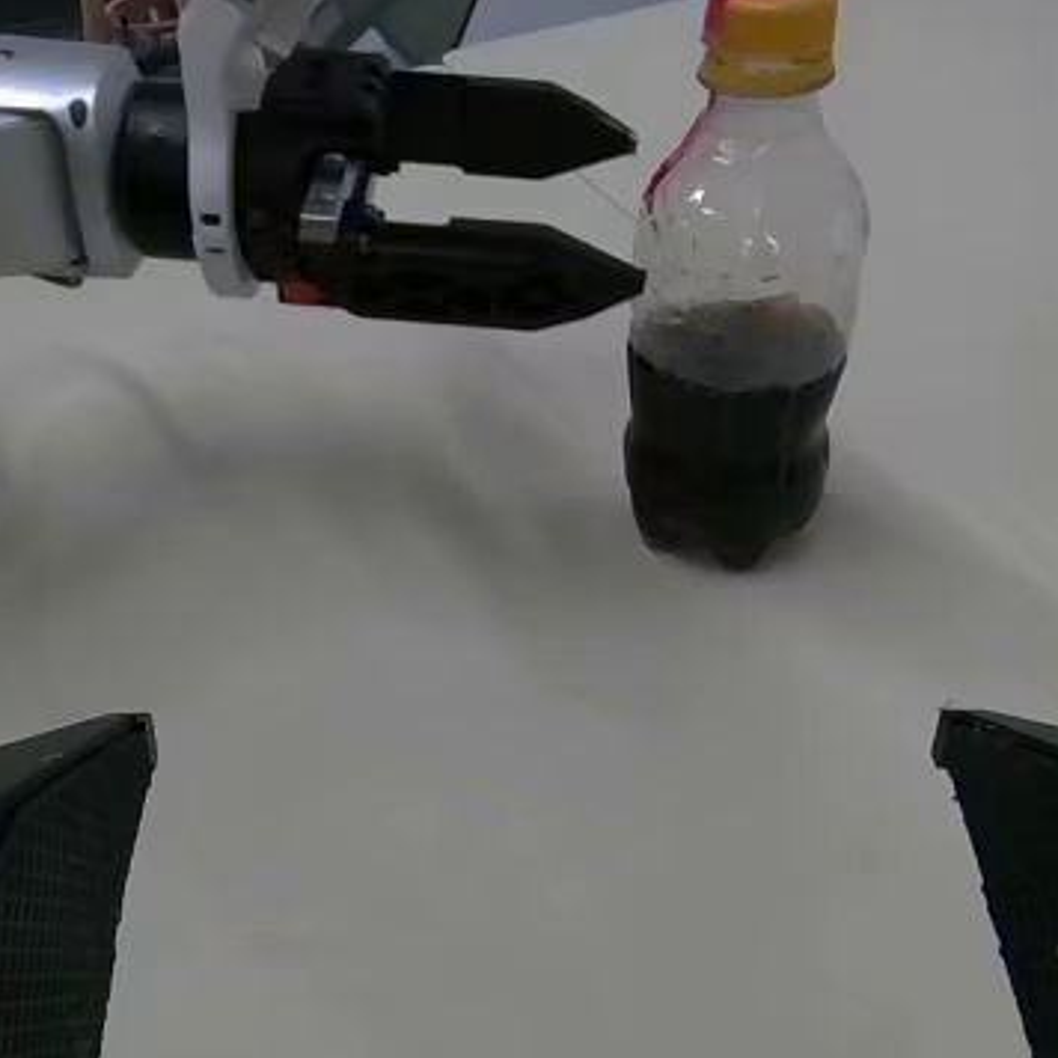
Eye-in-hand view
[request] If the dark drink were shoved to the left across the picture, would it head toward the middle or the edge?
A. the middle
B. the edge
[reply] A
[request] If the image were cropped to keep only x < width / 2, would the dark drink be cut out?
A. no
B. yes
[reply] B
